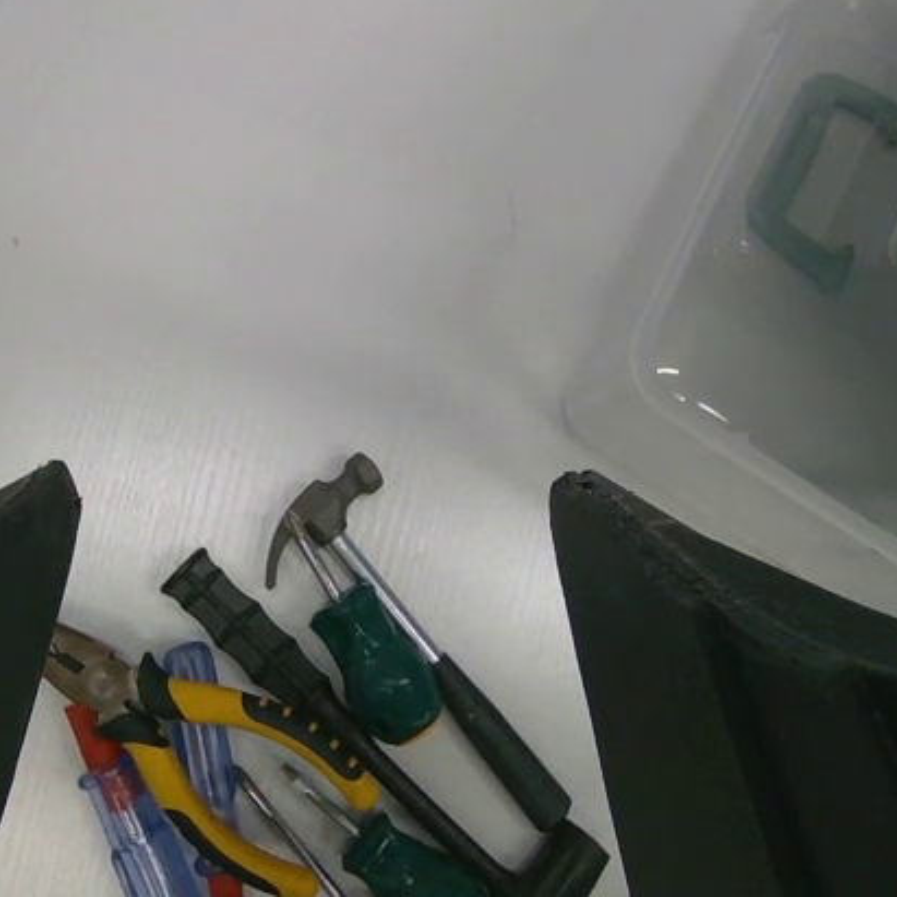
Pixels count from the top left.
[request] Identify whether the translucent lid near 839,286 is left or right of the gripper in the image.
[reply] Right, no doubt.
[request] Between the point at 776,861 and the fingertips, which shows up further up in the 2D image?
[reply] In the 2D image, the fingertips appear further up.
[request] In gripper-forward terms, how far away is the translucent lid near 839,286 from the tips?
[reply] It's 23.0 cm.
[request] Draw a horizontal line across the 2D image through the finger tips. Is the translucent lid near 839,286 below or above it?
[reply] The translucent lid near 839,286 appears above the finger tips in the 2D image.
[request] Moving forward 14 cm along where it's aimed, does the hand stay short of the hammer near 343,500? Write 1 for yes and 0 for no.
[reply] 0
